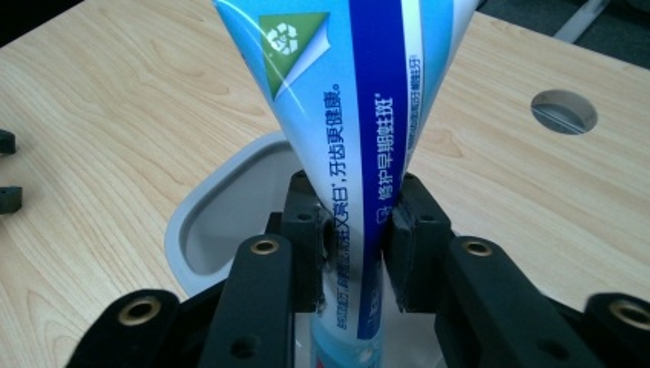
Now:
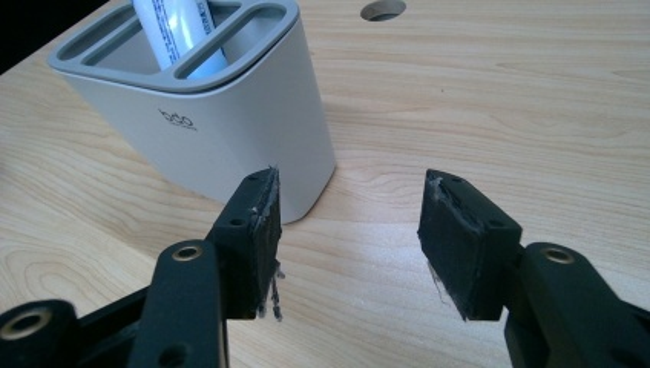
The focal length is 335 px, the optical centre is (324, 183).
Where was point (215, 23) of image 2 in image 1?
hidden
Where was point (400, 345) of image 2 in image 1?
out of view
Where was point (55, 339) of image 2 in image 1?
on the gripper
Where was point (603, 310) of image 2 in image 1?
on the gripper
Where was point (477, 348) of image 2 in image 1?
out of view
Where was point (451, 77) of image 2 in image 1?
out of view
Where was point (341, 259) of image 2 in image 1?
out of view
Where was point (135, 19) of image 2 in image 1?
hidden
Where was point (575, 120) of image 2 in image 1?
out of view
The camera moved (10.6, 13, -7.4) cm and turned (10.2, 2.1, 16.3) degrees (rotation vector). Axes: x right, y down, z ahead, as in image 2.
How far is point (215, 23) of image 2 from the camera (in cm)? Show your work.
Same point in image 1: hidden, so can't triangulate
Estimated depth ≈ 19.3 cm
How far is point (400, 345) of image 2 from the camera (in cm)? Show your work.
Same point in image 1: out of view, so can't triangulate
Estimated depth ≈ 16.3 cm
